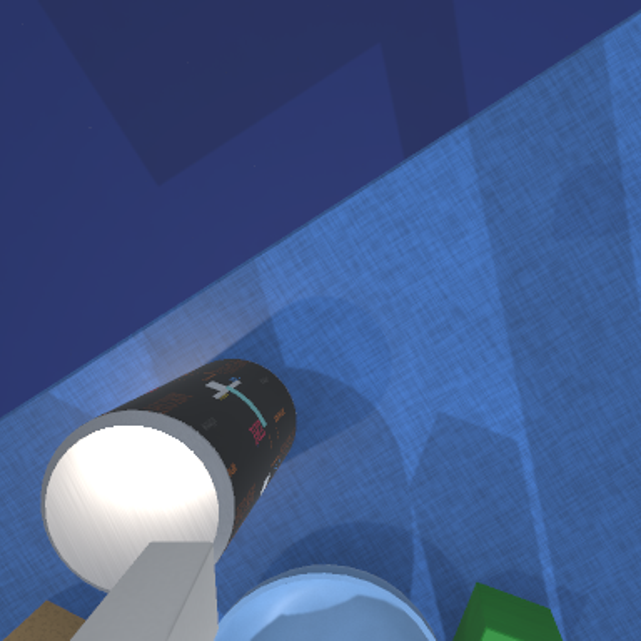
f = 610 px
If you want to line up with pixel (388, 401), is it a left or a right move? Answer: Pretty sure it's left.
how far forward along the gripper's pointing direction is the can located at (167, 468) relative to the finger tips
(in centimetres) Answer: About 10.7 cm, forward only.
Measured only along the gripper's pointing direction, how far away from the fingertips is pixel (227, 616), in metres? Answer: About 0.174 m along the axis.
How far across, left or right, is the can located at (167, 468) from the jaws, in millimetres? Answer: 83 mm left, approximately.
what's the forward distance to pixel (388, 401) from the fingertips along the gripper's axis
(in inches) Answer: Around 8.9 in forward.
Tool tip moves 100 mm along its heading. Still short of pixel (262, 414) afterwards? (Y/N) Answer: Y
